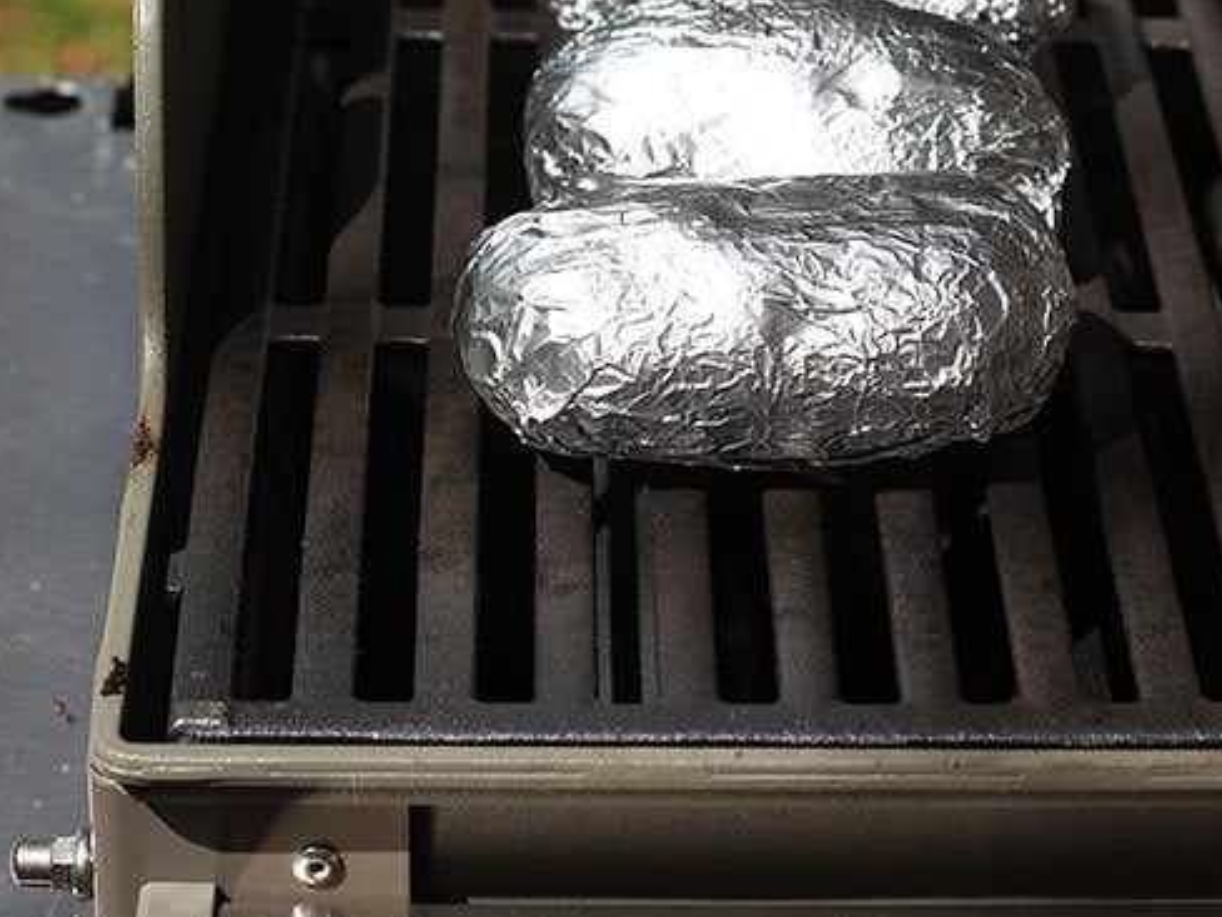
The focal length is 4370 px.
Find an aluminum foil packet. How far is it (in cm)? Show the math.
Pixel: (767, 321)
Opposite edges: (456, 331), (1073, 306)
Size in pixels = √((1073 - 456)² + (331 - 306)²) = 618 px
Actual size ≈ 17.1 cm
Distance from the camera = focal length · actual size / size in pixels = 4370 · 17.1 / 618 = 120.9 cm
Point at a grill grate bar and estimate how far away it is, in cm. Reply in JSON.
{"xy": [449, 249], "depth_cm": 130.0}
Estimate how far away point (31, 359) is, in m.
1.384
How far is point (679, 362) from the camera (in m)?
1.199
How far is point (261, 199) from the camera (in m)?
1.324
